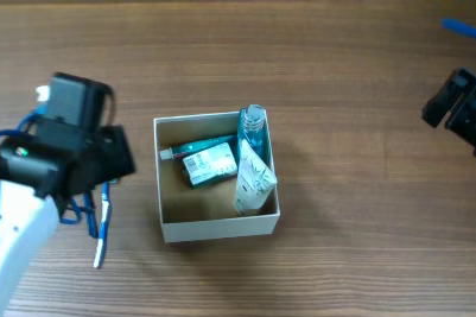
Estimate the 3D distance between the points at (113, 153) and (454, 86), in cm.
40.3
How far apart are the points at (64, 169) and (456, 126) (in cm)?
41.1
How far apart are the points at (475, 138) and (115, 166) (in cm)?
41.6
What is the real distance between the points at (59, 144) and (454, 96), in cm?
42.9
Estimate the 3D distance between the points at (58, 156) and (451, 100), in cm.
42.4
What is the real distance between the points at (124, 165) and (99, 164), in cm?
4.5
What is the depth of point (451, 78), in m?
0.593
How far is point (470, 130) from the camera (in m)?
0.580
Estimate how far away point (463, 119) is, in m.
0.578
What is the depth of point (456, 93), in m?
0.595
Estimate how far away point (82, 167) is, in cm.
54.2
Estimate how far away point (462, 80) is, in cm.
59.3
